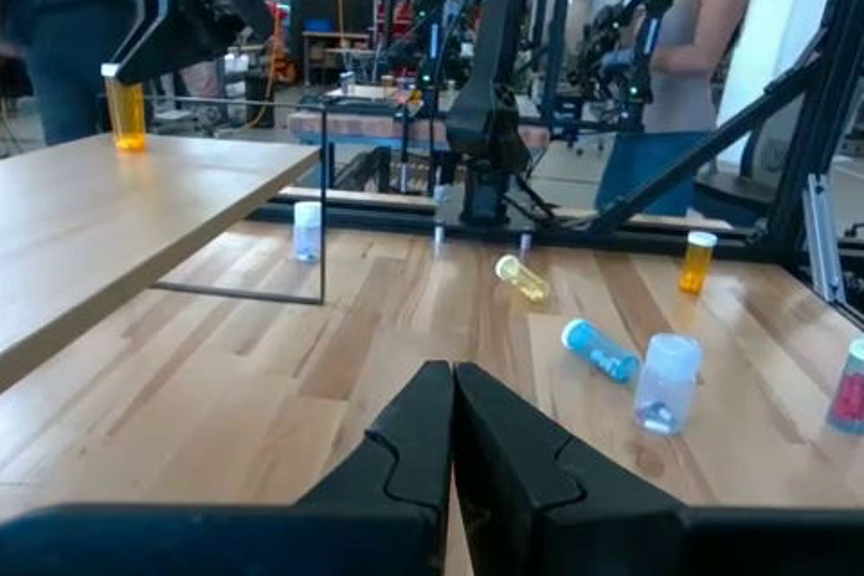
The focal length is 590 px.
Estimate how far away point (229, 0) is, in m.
0.46
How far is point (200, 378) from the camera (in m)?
0.43
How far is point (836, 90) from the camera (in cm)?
62.3
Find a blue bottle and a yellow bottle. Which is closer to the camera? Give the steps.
Blue bottle: at (585, 339), depth ≈ 47.6 cm
Yellow bottle: at (513, 272), depth ≈ 60.6 cm
Compare the depths: 47.6 < 60.6
Closer to the camera: blue bottle
